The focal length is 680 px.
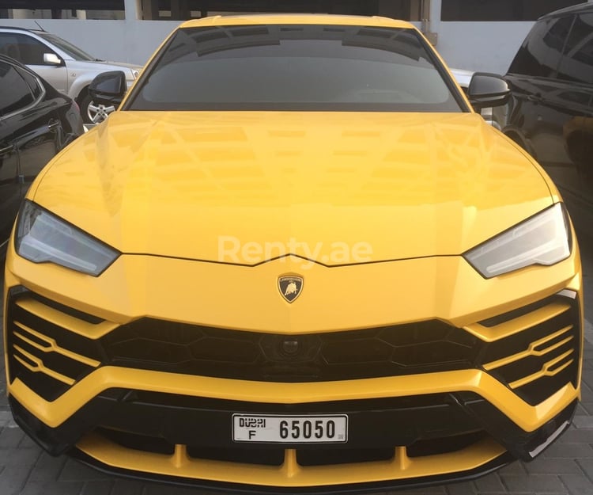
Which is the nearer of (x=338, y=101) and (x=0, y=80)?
(x=338, y=101)

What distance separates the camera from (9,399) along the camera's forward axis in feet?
7.14

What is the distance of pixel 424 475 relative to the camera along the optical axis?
1954 millimetres

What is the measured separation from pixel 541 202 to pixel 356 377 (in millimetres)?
841

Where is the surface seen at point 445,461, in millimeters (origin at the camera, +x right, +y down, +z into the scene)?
(436, 625, 1994)

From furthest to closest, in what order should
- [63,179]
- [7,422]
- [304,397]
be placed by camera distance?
1. [7,422]
2. [63,179]
3. [304,397]

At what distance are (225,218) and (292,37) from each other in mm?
1951

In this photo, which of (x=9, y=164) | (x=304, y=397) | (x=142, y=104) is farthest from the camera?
(x=9, y=164)

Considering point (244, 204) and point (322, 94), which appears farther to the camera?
point (322, 94)

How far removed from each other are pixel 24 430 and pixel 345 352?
1.06m

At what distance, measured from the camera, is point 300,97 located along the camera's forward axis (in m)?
3.25

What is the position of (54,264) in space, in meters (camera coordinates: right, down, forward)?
(-0.71, 0.05, 2.00)

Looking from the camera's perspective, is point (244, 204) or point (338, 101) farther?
point (338, 101)

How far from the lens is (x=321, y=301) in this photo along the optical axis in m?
1.83

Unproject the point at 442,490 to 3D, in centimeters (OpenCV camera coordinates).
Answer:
(50, 83, 233)

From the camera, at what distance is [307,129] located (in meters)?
2.78

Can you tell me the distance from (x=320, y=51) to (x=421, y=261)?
6.38ft

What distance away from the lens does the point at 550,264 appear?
2.02m

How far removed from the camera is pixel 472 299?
1.86 metres

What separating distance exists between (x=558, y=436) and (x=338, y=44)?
2282mm

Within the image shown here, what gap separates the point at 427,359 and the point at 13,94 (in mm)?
3778

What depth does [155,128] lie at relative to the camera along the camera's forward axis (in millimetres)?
2834

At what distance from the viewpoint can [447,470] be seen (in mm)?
1974
